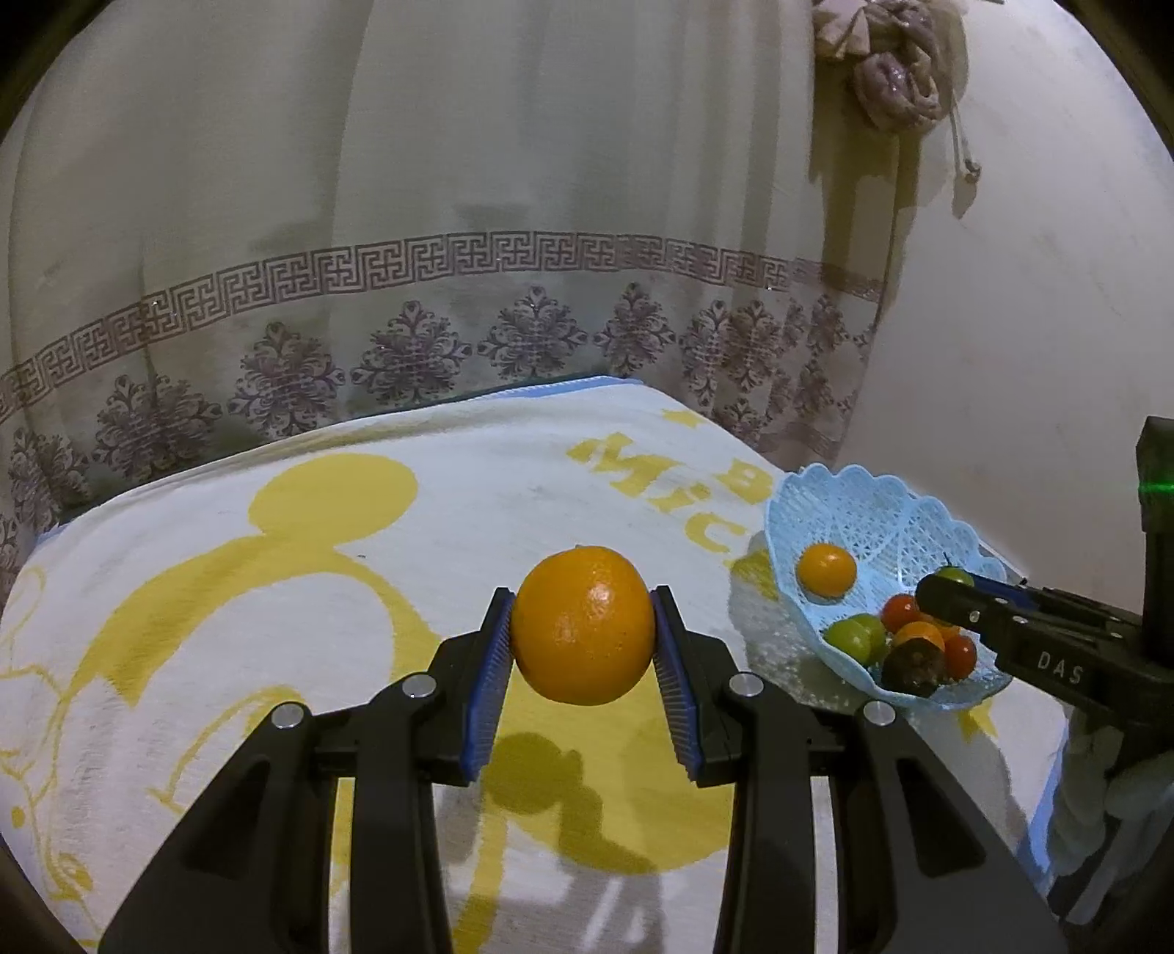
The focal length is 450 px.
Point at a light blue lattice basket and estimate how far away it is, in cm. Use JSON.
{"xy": [899, 534], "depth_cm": 30.5}
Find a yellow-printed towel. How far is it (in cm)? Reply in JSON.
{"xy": [307, 568], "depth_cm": 26.8}
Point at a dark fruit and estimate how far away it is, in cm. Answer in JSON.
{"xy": [915, 667], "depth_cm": 17.9}
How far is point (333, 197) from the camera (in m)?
0.327
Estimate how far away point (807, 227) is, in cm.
69.5
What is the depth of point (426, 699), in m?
0.074
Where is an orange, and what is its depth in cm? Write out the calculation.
Position in the image: (580, 624)
Endpoints: (511, 625), (654, 625)
Apparent size = 654 - 511 = 143 px
Actual size ≈ 3.5 cm
Distance from the camera = focal length · actual size / apparent size = 450 · 3.5 / 143 = 11.0 cm
